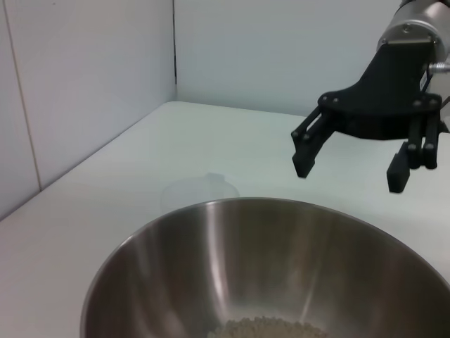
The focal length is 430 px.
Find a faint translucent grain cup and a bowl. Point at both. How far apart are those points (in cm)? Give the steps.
Faint translucent grain cup: at (200, 193), depth ≈ 53.1 cm
Bowl: at (246, 267), depth ≈ 35.4 cm
Difference in the image plane ≈ 6.9 cm
Depth difference = 53.1 − 35.4 = 17.7 cm
Total distance = √(difference in the image plane² + depth difference²) = √(6.9² + 17.7²) = 19.0 cm
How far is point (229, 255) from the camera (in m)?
0.350
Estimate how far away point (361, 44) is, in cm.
71.0
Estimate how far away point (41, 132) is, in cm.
51.5
